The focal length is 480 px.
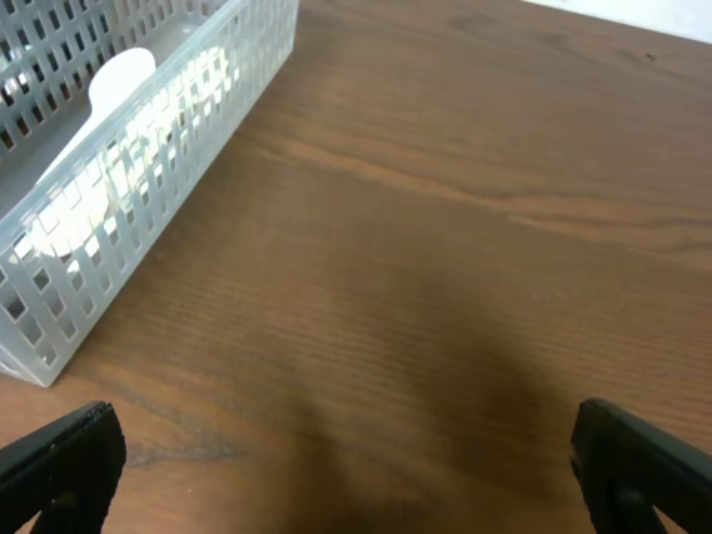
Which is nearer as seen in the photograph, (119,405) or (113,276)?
(119,405)

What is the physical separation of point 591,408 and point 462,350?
15.5 centimetres

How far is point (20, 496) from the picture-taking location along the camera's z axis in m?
0.066

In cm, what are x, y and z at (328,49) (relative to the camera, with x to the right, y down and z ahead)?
(-2.4, -18.5, 40.7)

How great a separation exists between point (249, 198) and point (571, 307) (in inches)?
7.74

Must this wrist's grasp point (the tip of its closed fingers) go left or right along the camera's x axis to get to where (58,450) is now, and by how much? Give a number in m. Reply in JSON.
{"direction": "left", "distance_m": 0.043}

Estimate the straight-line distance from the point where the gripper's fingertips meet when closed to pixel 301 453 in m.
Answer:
0.120

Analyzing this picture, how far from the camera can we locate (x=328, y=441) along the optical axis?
209 millimetres

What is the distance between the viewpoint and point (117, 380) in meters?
0.211

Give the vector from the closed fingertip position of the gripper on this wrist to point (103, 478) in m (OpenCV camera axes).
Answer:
(-0.044, 0.005, -0.007)

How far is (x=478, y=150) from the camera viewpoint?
34.9 cm

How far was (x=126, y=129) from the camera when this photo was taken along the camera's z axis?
197 millimetres

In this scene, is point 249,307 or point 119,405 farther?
point 249,307

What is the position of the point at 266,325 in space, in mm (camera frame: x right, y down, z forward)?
(-45, 29, 238)

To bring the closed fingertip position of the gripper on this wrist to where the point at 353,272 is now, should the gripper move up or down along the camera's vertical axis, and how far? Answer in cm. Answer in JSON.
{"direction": "up", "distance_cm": 3.2}

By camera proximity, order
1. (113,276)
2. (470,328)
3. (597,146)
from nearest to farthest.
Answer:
1. (113,276)
2. (470,328)
3. (597,146)

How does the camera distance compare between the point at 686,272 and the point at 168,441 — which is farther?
the point at 686,272

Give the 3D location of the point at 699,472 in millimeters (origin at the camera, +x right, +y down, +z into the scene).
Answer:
(46, 28, 66)

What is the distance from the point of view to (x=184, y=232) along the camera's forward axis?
267 mm

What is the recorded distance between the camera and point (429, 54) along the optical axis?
424mm

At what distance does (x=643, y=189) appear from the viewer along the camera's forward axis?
349 mm

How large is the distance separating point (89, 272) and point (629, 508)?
0.685 ft

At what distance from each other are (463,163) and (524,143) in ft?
0.201

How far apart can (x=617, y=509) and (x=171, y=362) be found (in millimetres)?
188

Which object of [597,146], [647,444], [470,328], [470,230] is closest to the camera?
[647,444]

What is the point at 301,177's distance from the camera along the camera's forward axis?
30.6 cm

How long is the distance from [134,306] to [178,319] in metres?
0.024
